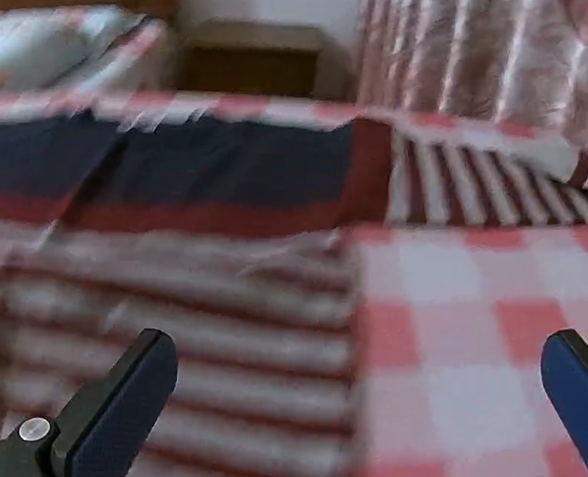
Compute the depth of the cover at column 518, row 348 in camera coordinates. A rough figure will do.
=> ~0.26 meters.
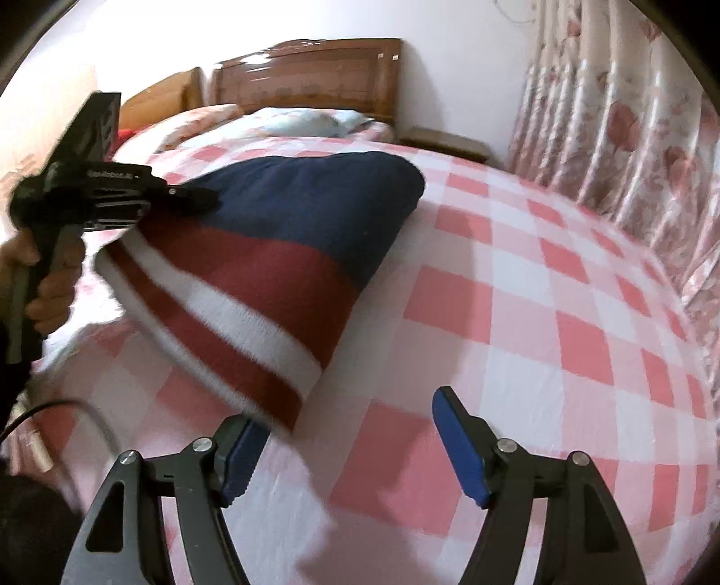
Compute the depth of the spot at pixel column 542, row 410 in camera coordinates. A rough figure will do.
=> ~0.13 meters.
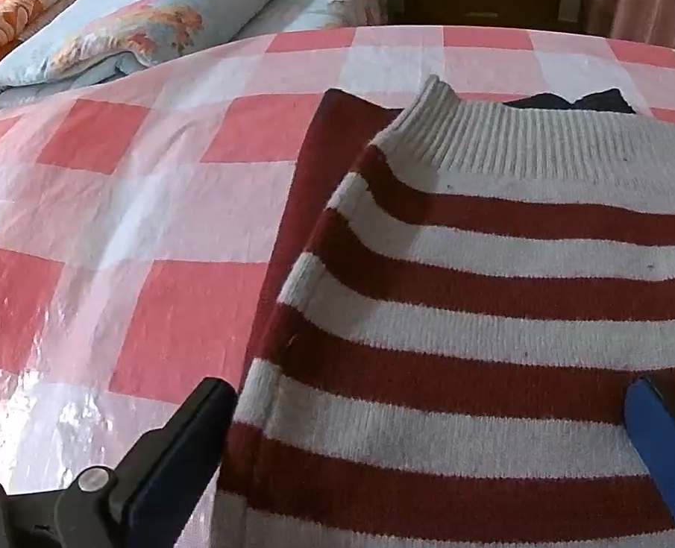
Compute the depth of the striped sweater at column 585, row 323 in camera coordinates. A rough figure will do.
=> ~0.11 meters.
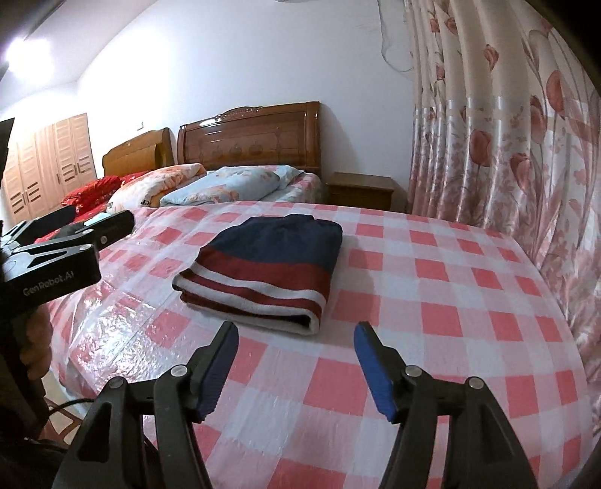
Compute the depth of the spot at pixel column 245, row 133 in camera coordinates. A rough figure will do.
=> ~1.78 meters.
